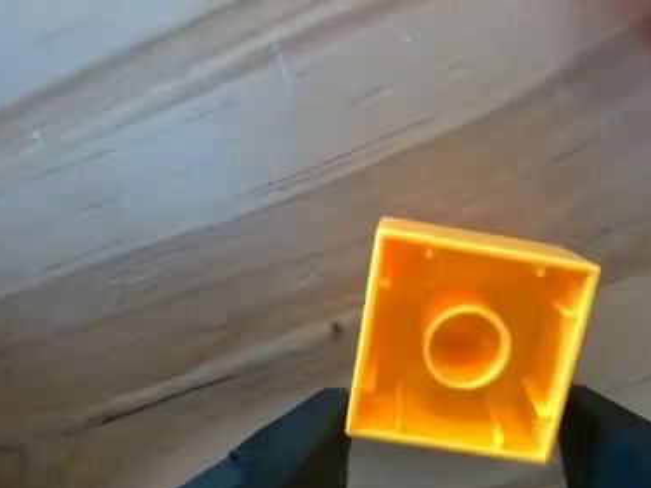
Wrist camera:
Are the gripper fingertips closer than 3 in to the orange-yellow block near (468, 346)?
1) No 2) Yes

2

